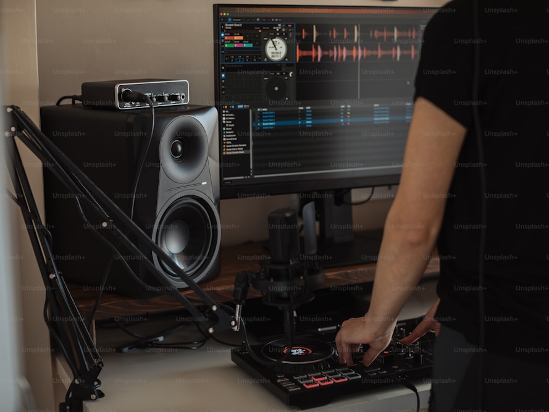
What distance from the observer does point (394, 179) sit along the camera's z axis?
172 cm

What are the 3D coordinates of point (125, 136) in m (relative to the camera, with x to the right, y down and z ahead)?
(-0.26, -0.12, 1.22)

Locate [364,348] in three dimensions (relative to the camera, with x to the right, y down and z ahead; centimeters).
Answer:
(17, 27, 131)

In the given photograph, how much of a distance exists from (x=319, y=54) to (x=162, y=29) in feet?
1.26

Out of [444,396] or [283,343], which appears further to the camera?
[283,343]

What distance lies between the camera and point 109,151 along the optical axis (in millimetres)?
1253

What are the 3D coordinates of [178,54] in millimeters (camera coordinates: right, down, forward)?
(-232, -368, 1675)

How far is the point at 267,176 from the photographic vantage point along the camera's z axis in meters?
1.57

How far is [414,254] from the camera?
2.91 feet

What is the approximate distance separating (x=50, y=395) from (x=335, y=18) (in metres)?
1.03

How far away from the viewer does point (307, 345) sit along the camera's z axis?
131 cm

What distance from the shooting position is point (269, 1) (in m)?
1.53

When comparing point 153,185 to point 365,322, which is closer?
point 365,322

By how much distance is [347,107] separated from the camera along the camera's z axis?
5.38 ft

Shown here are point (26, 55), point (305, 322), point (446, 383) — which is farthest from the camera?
point (305, 322)

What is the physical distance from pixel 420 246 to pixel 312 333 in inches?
22.8

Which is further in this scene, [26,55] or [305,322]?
[305,322]

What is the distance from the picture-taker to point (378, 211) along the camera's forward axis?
1.97m

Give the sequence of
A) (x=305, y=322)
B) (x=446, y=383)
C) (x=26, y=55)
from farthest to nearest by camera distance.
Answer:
(x=305, y=322), (x=26, y=55), (x=446, y=383)

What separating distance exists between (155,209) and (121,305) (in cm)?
20

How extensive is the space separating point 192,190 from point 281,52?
1.43ft

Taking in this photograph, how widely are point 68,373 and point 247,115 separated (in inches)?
25.9

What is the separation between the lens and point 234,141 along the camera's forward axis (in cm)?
153
